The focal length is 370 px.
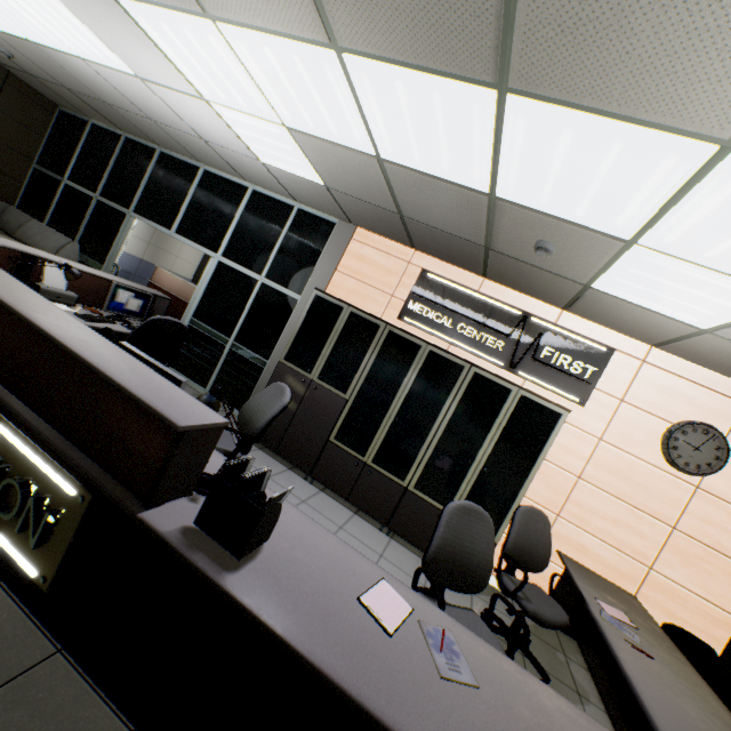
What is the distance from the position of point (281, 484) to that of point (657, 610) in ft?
14.0

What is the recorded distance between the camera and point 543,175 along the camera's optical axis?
2264 mm

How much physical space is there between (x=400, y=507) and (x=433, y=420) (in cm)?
106

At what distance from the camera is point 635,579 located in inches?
156

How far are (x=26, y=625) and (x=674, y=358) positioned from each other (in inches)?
222

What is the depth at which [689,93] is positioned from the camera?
1.41 metres

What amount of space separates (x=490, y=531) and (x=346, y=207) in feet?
12.9

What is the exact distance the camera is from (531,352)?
4.40m

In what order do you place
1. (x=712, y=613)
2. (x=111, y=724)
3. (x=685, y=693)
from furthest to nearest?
1. (x=712, y=613)
2. (x=685, y=693)
3. (x=111, y=724)

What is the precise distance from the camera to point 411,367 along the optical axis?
169 inches

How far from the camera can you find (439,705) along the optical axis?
4.52ft

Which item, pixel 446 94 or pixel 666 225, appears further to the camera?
pixel 666 225

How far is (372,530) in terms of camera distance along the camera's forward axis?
4.19 meters

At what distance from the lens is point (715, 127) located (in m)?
1.48

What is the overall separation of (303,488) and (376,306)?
2.54m

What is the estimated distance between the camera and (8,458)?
188cm

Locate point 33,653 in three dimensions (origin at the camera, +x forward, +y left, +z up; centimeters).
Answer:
(160, 145, -126)

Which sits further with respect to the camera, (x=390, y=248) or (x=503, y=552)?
(x=390, y=248)

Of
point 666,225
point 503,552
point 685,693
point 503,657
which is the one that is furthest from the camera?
point 503,552

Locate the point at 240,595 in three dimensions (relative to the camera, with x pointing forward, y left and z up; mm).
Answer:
(1413, 484, -890)

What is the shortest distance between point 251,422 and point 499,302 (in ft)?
10.7

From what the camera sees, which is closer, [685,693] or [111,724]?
[111,724]

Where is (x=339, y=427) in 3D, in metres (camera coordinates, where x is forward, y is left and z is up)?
(4.48, 0.31, -0.76)
